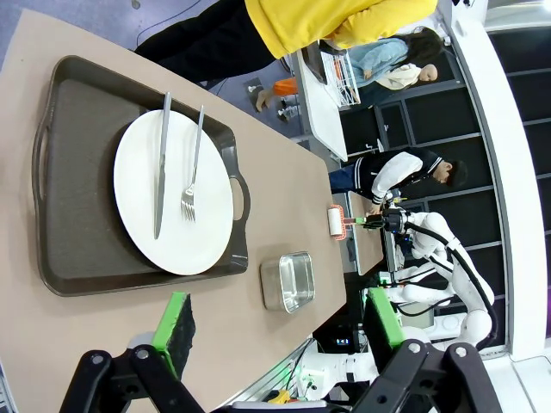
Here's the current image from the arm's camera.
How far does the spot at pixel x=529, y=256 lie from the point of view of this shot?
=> Somewhere near 292.3 cm.
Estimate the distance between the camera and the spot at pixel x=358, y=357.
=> 101.5 cm.
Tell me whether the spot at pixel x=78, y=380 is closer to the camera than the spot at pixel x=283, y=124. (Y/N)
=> Y.
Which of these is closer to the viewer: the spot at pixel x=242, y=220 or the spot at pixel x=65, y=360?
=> The spot at pixel x=65, y=360.
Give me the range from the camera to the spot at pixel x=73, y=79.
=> It's about 32.4 cm away.
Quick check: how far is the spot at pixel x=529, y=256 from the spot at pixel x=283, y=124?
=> Straight line: 340.1 cm.
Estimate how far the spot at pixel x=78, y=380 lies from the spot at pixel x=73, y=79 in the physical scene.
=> approx 39.1 cm
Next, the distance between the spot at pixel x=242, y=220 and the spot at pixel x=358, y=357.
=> It's about 75.0 cm.
